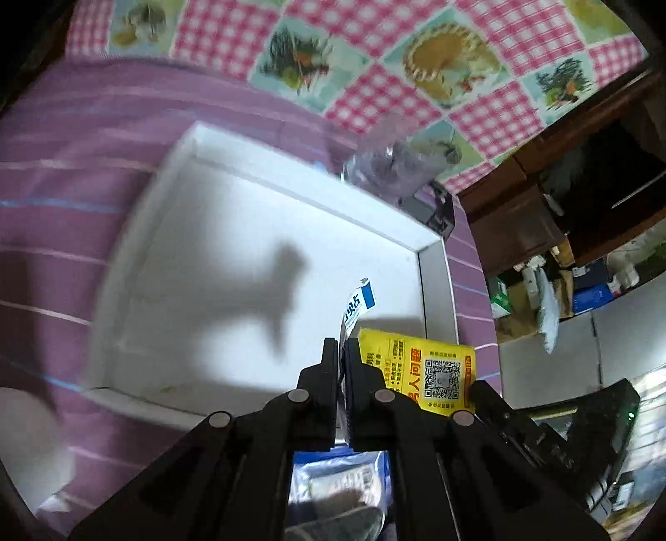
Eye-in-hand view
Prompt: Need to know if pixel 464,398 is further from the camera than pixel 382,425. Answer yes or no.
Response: Yes.

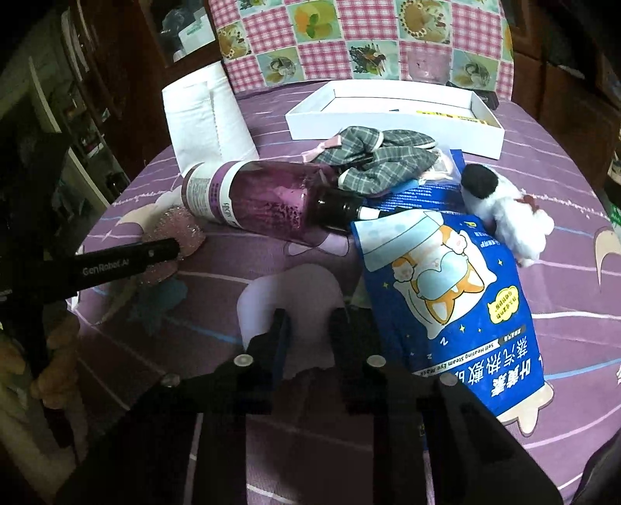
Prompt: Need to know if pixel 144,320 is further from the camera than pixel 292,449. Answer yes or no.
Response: Yes.

